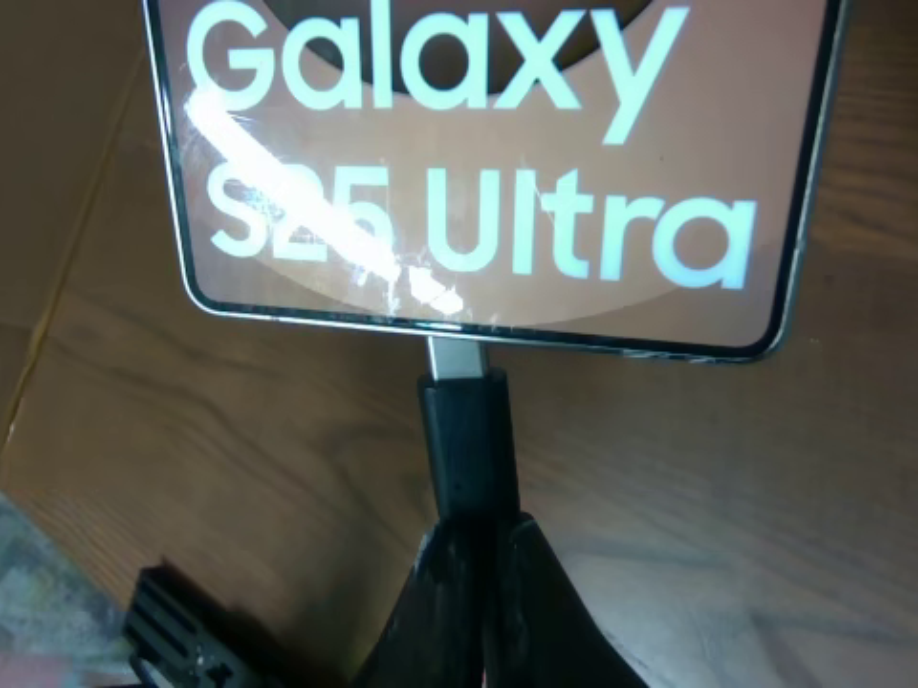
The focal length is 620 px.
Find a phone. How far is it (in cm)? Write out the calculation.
Pixel: (502, 171)
Edges: (169, 180), (813, 180)
Apparent size = 813 - 169 = 644 px
True size ≈ 8.4 cm
Depth = focal length · true size / apparent size = 620 · 8.4 / 644 = 8.1 cm
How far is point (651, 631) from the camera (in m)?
0.344
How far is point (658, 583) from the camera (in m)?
0.347
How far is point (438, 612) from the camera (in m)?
0.069
